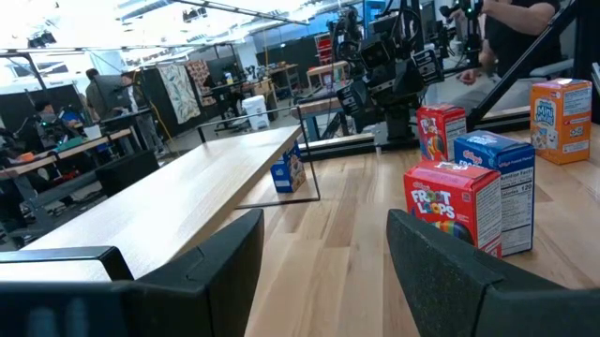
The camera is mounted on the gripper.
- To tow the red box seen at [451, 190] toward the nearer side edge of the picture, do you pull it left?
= no
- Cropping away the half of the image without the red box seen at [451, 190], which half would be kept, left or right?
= right
